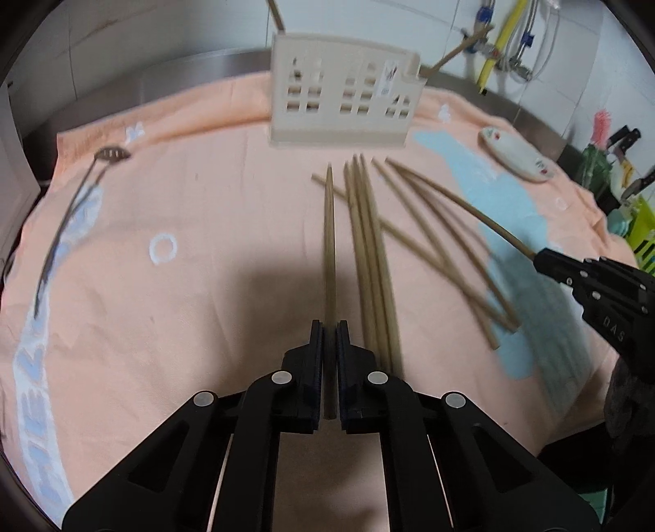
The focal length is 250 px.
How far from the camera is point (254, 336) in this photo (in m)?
0.146

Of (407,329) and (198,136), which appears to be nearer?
(407,329)

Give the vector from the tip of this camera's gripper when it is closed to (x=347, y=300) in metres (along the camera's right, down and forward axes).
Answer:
(0.012, -0.011, 0.039)

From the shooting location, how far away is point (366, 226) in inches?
8.28

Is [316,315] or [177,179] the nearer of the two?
[316,315]

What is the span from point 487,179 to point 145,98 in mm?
533

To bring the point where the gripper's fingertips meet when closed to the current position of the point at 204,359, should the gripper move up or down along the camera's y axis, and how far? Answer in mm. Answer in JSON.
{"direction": "down", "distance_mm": 22}

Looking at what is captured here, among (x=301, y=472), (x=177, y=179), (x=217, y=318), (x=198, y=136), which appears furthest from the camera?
(x=198, y=136)

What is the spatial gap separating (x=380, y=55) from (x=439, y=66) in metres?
0.083

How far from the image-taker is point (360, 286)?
0.177 m

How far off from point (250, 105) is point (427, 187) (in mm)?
260

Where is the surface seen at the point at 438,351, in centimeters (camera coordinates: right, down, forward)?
(7.5, 6.0, 15.5)

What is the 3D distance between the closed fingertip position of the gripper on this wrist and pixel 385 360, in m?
0.046

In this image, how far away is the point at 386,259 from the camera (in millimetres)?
194

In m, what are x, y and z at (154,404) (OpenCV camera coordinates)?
(-0.106, 0.085, 0.107)

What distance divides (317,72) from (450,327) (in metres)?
0.273

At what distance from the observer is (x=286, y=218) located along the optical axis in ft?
0.679

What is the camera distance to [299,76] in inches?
8.32

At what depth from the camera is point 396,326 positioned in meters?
0.162

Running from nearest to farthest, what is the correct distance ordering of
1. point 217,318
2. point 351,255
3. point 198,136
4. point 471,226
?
point 217,318 < point 351,255 < point 471,226 < point 198,136

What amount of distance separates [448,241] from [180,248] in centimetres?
23.5

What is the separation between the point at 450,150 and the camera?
35.6 cm

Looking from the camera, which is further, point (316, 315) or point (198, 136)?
point (198, 136)

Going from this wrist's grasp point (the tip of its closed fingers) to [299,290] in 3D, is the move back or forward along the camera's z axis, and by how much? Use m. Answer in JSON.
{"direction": "forward", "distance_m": 0.039}

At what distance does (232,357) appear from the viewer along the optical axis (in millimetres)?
136

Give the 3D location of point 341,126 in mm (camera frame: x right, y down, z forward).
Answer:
(14, -168, 274)
